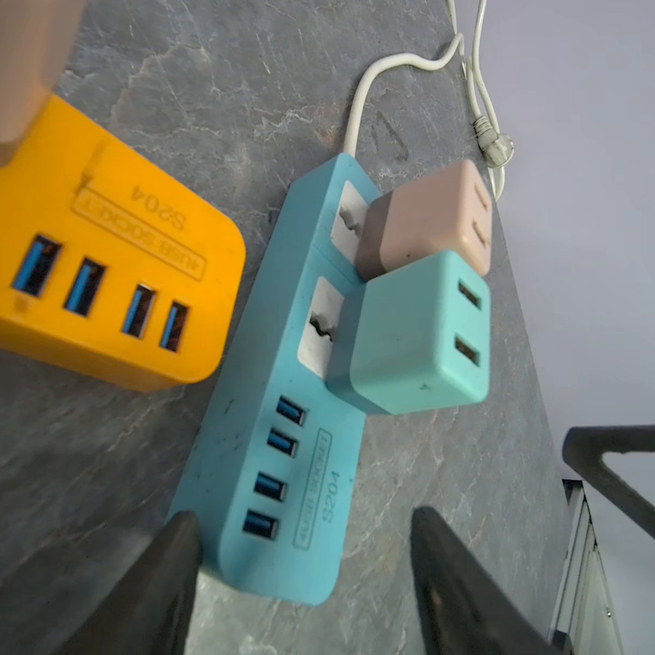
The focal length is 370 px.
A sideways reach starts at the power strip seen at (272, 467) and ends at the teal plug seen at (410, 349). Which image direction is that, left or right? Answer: right
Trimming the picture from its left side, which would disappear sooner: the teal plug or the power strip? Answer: the power strip
